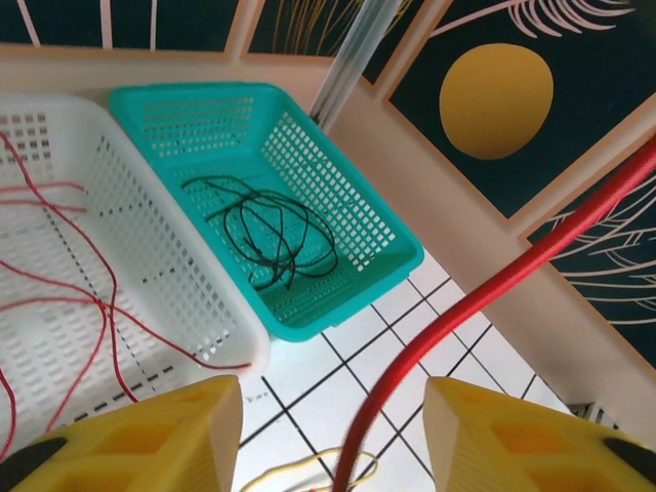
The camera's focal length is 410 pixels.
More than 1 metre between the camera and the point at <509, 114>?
No.
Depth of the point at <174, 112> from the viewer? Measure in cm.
51.1 centimetres.
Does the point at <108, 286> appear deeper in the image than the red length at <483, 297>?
Yes.
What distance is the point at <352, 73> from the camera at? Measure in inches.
30.5 inches.
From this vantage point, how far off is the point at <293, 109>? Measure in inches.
23.4 inches.
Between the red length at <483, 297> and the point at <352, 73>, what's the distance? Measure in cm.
78.7 centimetres.
